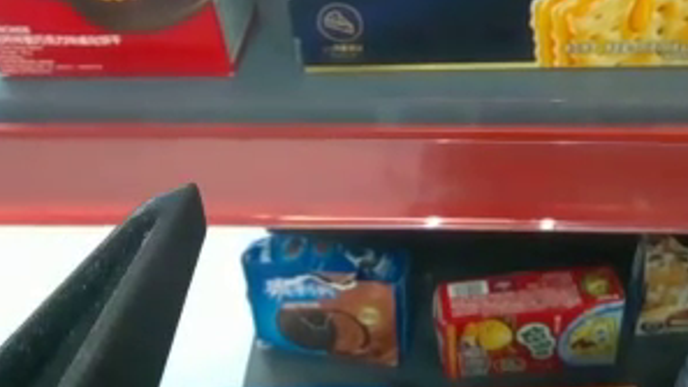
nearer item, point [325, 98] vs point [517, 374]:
Point [325, 98].
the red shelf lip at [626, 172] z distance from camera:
0.259m.
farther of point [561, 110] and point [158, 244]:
Point [561, 110].
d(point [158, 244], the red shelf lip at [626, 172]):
0.193m.
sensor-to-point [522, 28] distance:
0.263m.
